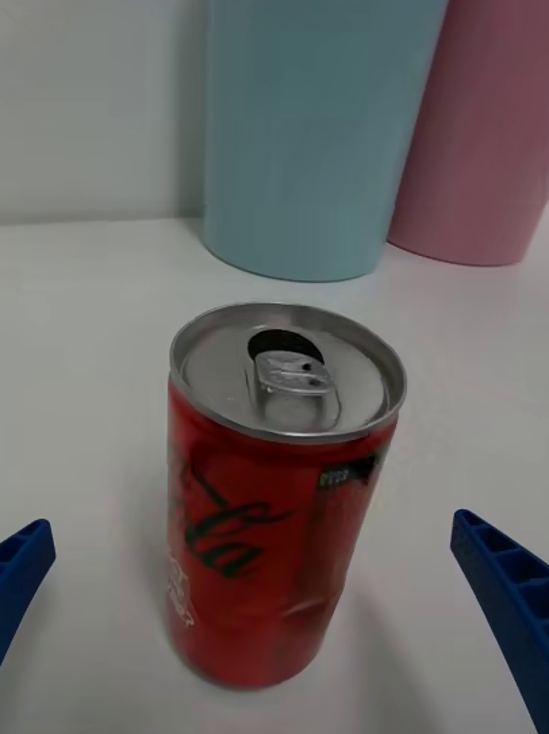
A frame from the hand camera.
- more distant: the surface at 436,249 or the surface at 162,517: The surface at 436,249.
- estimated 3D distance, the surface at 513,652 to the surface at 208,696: 3 inches.
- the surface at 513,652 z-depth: 4 inches.
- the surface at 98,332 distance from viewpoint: 12 inches.
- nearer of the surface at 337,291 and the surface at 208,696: The surface at 208,696.
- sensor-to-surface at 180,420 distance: 4 inches.
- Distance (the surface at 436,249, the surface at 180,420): 16 inches.
